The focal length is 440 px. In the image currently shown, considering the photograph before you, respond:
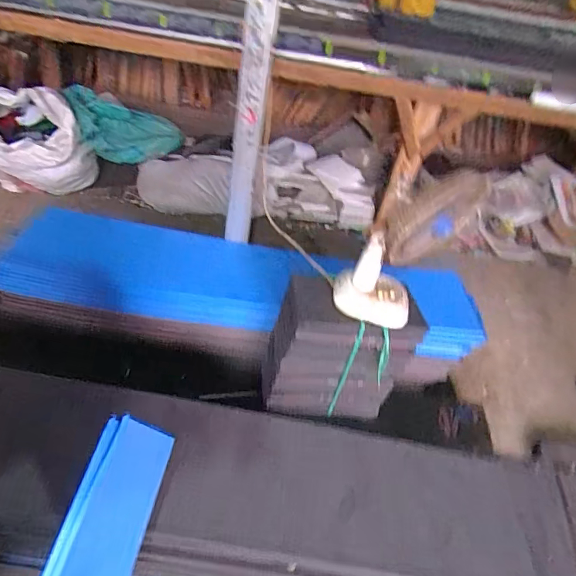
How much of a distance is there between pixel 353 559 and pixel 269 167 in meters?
1.659

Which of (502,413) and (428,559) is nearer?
(428,559)

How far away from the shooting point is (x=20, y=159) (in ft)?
5.764

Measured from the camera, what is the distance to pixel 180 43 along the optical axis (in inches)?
58.30

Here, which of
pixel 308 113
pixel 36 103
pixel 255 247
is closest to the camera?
pixel 255 247

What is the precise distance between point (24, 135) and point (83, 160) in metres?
0.226

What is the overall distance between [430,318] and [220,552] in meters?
0.798

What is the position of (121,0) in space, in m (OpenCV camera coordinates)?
(-0.620, -1.066, 1.614)

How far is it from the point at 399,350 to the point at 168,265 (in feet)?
2.312

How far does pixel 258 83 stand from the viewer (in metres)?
1.059

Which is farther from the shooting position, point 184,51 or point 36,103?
point 36,103

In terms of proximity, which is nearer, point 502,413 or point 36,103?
point 502,413

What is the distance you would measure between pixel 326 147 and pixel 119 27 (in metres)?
1.260

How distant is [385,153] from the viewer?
6.792 ft

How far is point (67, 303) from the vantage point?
4.050ft

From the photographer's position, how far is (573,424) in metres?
1.481

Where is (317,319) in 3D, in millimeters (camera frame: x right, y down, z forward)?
(61, 65, 933)

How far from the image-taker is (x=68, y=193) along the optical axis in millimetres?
1880

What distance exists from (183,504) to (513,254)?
1968 mm

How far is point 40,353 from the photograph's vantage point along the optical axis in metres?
1.269

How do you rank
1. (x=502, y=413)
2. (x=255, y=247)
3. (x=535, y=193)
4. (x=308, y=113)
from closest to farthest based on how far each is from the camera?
(x=255, y=247) → (x=502, y=413) → (x=535, y=193) → (x=308, y=113)

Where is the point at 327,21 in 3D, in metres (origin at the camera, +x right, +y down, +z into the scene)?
(0.179, -1.216, 2.009)

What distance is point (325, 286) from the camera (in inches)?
40.01
